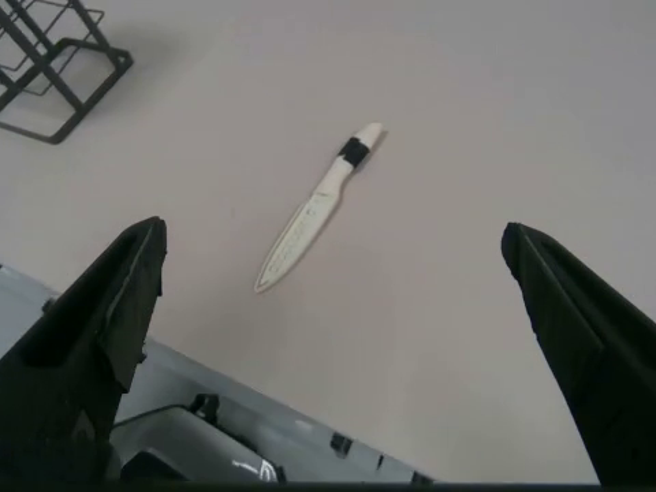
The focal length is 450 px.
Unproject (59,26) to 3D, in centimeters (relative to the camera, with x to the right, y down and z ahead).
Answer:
(-34.3, -28.1, 54.7)

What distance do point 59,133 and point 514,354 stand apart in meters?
0.473

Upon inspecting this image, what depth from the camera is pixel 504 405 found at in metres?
0.302

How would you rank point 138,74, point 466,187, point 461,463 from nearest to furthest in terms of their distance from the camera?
point 461,463, point 466,187, point 138,74

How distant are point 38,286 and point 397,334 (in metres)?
0.306

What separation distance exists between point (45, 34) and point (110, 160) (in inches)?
10.07

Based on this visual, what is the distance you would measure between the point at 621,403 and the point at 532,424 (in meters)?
0.246

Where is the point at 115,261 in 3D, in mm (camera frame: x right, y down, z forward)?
(-46, 3, 94)

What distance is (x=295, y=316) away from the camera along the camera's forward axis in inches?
13.44

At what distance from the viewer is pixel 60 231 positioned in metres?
0.392

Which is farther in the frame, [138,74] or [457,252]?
[138,74]

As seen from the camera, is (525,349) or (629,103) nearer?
(525,349)

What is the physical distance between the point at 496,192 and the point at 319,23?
282mm

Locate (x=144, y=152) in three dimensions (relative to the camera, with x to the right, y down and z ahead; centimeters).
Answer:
(-18.1, -9.2, 42.9)

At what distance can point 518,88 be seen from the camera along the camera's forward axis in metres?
0.431

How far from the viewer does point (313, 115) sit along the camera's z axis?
0.434m

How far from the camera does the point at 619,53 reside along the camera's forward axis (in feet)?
1.456

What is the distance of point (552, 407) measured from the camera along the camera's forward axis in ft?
0.980

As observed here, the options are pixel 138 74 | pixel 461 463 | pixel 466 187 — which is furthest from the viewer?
pixel 138 74

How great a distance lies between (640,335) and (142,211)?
1.271 ft

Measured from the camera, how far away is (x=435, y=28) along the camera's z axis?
1.581 feet

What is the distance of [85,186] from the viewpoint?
0.414 meters
